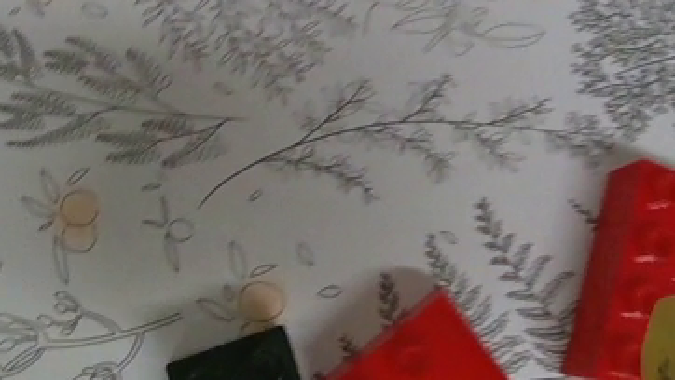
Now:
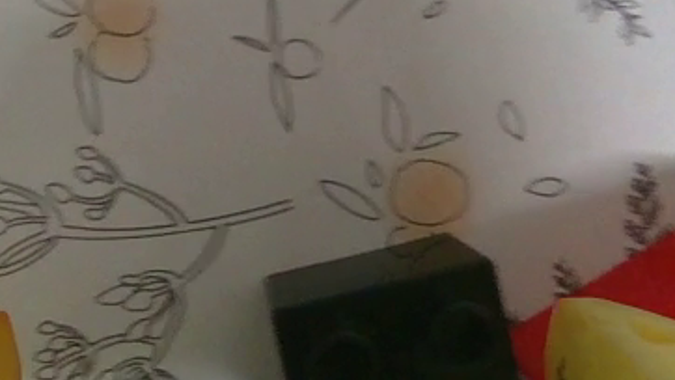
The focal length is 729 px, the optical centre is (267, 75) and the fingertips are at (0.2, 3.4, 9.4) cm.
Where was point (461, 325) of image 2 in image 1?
[267, 359]
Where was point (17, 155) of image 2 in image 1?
[20, 300]
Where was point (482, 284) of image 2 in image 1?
[278, 338]
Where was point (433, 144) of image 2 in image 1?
[261, 272]
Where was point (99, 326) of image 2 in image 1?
out of view
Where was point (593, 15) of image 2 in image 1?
[346, 190]
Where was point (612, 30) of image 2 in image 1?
[358, 197]
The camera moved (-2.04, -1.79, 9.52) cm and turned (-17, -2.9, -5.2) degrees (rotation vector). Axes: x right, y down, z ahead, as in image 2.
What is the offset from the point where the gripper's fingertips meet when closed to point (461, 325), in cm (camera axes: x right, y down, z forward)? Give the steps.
Same point in image 1: (267, 359)
Lens distortion: small
Corrected for the turn = (267, 359) rotated by (17, 2.9, 5.2) degrees = (288, 130)
Parallax in y = 130 - 325 = -195 px
Pixels from centre = 130 - 75 = 55 px
Depth = (focal length * move down - pixels from centre * move ahead) / parallax = (729 * (-1.79) - 55 * 9.52) / (-195) = (-1304.91 - 523.6) / (-195) = -1828.51 / (-195) = 9.4 cm
Right of the camera = (x - centre x) * depth / focal length = (461 - 267) * 9.4 / 729 = 2.5 cm
Down from the camera = (y - centre y) * depth / focal length = (325 - 75) * 9.4 / 729 = 3.2 cm
Offset = (right, down, depth) - fingertips = (2.5, 3.2, 9.4) - (0.2, 3.4, 9.4) = (2.3, -0.2, 0.0) cm
Would closing now pinch that exact spot? maybe
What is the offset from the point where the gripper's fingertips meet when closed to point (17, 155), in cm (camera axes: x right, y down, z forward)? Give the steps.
Same point in image 1: (20, 300)
Lens distortion: small
Corrected for the turn = (20, 300) rotated by (17, 2.9, 5.2) degrees = (61, 55)
Parallax in y = 55 - 155 = -100 px
Pixels from centre = 55 - 75 = -20 px
Depth = (focal length * move down - pixels from centre * move ahead) / parallax = (729 * (-1.79) - (-20) * 9.52) / (-100) = (-1304.91 - (-190.4)) / (-100) = -1114.51 / (-100) = 11.1 cm
Right of the camera = (x - centre x) * depth / focal length = (17 - 267) * 11.1 / 729 = -3.8 cm
Down from the camera = (y - centre y) * depth / focal length = (155 - 75) * 11.1 / 729 = 1.2 cm
Offset = (right, down, depth) - fingertips = (-3.8, 1.2, 11.1) - (0.2, 3.4, 9.4) = (-4.0, -2.2, 1.7) cm
Would closing now pinch that exact spot? no
